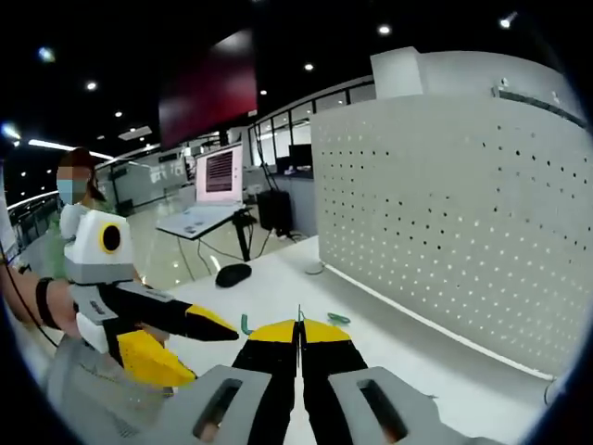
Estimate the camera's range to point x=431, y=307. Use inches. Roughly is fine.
Approximately 10 in
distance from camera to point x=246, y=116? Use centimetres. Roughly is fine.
Approximately 49 cm
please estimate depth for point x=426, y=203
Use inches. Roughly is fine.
Approximately 9 in
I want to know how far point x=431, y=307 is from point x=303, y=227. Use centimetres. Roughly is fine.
Approximately 233 cm
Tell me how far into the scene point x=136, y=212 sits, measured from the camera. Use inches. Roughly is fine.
Approximately 183 in
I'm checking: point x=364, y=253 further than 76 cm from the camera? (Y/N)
N
